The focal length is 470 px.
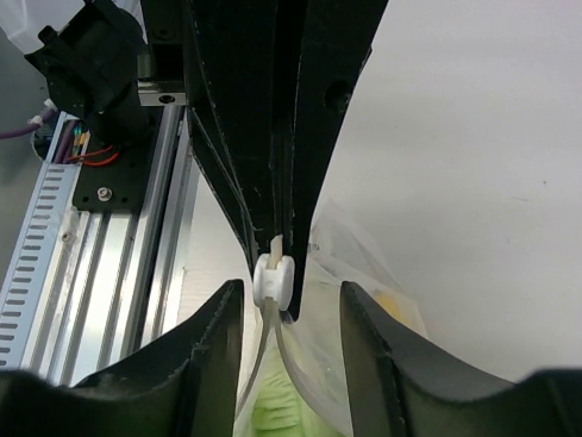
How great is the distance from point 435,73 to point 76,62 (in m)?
0.360

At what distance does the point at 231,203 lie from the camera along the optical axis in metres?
0.172

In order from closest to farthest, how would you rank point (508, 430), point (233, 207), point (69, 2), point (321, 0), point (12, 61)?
point (508, 430), point (321, 0), point (233, 207), point (69, 2), point (12, 61)

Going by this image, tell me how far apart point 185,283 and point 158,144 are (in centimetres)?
15.6

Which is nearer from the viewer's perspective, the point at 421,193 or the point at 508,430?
the point at 508,430

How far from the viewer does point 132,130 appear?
46.7 cm

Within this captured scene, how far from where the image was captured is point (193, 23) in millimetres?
107

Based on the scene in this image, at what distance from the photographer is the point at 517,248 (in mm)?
419

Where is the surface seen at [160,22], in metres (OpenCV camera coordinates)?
(-0.036, -0.053, 0.128)

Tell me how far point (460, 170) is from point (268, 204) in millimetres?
364

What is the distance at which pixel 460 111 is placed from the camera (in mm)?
489

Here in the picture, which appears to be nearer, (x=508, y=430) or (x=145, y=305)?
(x=508, y=430)

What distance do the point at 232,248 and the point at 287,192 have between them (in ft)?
1.001

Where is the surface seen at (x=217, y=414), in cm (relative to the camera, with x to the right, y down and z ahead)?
(-1.5, 4.1, 9.5)

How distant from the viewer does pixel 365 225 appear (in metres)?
0.438

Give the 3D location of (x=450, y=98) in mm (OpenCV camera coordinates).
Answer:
(170, -128, 497)

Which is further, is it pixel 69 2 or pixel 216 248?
pixel 216 248

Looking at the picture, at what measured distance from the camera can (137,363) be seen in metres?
0.083

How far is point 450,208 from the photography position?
0.441 metres

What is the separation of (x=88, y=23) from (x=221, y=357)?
0.359 metres

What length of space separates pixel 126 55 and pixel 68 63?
0.163 feet

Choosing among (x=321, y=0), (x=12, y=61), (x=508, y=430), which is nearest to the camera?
(x=508, y=430)

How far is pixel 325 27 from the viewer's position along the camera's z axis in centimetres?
11.3
